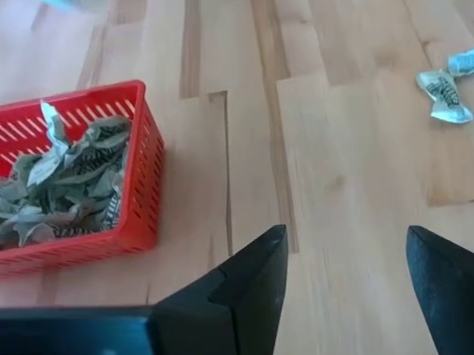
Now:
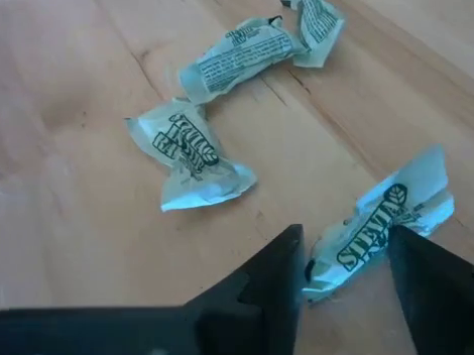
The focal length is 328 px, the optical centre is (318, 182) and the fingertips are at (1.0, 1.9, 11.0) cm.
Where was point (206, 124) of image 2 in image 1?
[455, 86]
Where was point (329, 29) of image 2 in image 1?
out of view
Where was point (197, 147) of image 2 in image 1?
[450, 95]
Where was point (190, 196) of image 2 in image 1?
[444, 113]
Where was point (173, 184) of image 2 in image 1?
[437, 106]
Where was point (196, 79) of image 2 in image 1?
[455, 63]
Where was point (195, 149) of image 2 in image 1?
[448, 95]
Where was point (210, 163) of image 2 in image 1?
[454, 104]
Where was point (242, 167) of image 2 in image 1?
[467, 111]
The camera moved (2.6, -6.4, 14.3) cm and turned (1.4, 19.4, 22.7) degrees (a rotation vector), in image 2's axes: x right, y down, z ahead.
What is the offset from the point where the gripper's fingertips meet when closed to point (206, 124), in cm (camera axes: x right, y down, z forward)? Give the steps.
Same point in image 1: (455, 86)
Lens distortion: small
Without the rotation = (455, 86) rotated by (-1.4, -19.4, -22.7) degrees = (297, 78)
Disparity in x = 297 − 206 = 91 px
Pixels from centre = 297 − 318 = -21 px
Depth = (focal length × move right − pixels from centre × move ahead) / disparity = (328 × 2.6 − (-21) × 14.3) / 91 = (852.8 − (-300.3)) / 91 = 1153.1 / 91 = 12.7 cm
Right of the camera = (x − centre x) × depth / focal length = (206 − 318) × 12.7 / 328 = -4.3 cm
Down from the camera = (y − centre y) × depth / focal length = (124 − 182) × 12.7 / 328 = -2.2 cm
Offset = (right, down, depth) − fingertips = (-4.3, -2.2, 12.7) − (1.0, 1.9, 11.0) = (-5.3, -4.1, 1.7) cm
Is that point where the fingertips would close? no
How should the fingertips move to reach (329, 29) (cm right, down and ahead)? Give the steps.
Same point in image 1: out of view, so can't triangulate
Estimated depth ≈ 14.3 cm
Right of the camera = (x − centre x) × depth / focal length = (329 − 318) × 14.3 / 328 = 0.5 cm
Down from the camera = (y − centre y) × depth / focal length = (29 − 182) × 14.3 / 328 = -6.7 cm
Offset = (right, down, depth) − fingertips = (0.5, -6.7, 14.3) − (1.0, 1.9, 11.0) = (-0.5, -8.6, 3.3) cm
Is that point where the fingertips would close? no
